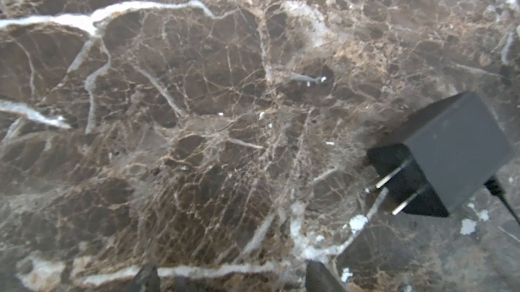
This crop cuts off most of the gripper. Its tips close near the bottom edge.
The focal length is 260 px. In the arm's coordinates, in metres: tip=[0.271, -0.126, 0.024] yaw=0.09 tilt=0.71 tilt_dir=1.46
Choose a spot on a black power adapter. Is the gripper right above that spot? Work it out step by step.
Black power adapter: pixel (435, 160)
Going straight down, the gripper lands at: (222, 268)
Gap right in the picture ~ 0.087 m
Gap up in the picture ~ 0.041 m
Picture right, in the arm's axes = (cos(yaw), sin(yaw)) = (cos(0.09), sin(0.09)) = (0.996, 0.090)
Picture up, in the arm's axes = (-sin(yaw), cos(yaw)) = (-0.090, 0.996)
Move = gap right * picture right + gap up * picture up = 0.087 * (0.996, 0.090) + 0.041 * (-0.090, 0.996) = (0.083, 0.049) m
New position = tip + move = (0.271, -0.126) + (0.083, 0.049) = (0.354, -0.077) m
Distance to move = sqrt(0.083**2 + 0.049**2) = 0.096 m
Lined up (within 0.02 m)? 0.096 >= 0.02, so no
